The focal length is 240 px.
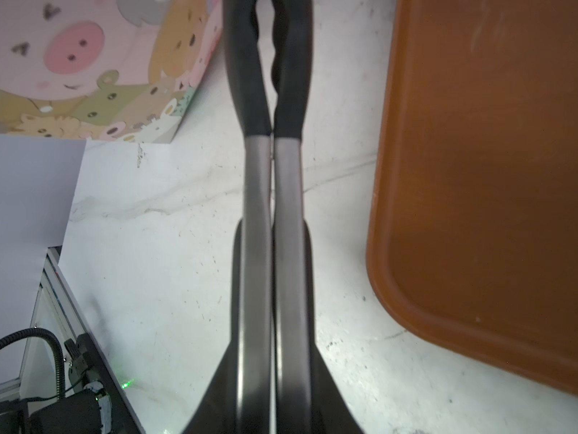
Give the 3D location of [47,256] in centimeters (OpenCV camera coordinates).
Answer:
(-46.2, 7.0, 43.0)

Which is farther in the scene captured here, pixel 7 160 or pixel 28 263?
pixel 28 263

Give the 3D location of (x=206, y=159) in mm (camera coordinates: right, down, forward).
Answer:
(-78, -50, 222)

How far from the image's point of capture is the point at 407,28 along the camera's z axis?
5.49 inches

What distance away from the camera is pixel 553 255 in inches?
4.35

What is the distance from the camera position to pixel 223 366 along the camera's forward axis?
0.221 feet

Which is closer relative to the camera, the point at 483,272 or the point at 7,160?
the point at 483,272

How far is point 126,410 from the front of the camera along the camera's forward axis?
0.860 ft

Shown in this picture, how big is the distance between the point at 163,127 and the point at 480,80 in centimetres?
24.3

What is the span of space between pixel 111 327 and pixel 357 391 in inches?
11.95

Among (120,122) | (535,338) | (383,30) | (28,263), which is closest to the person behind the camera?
(535,338)

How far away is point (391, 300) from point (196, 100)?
0.760 ft

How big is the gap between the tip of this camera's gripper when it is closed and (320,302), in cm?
7.2

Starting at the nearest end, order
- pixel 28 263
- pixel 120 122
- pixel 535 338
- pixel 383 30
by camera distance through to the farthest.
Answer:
pixel 535 338 < pixel 383 30 < pixel 120 122 < pixel 28 263

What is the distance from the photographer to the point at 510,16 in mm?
119

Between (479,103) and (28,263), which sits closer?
(479,103)

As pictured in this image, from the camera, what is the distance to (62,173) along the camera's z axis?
1.287ft

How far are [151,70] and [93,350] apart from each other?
0.34m

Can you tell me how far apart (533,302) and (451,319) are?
0.03m

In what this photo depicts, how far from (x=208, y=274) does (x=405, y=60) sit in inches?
7.95

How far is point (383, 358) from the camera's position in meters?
0.14

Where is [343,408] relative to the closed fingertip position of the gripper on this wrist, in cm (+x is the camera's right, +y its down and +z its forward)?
(2.2, -0.3, -3.1)

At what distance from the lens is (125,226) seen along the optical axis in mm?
288

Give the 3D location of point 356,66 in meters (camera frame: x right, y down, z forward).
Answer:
(0.042, -0.089, 0.156)

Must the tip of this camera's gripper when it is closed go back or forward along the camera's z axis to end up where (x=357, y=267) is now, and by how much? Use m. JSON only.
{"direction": "forward", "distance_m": 0.057}

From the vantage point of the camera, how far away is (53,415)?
227mm

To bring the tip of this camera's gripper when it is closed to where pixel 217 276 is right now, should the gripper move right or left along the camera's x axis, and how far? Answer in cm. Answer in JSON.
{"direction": "left", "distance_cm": 5.4}
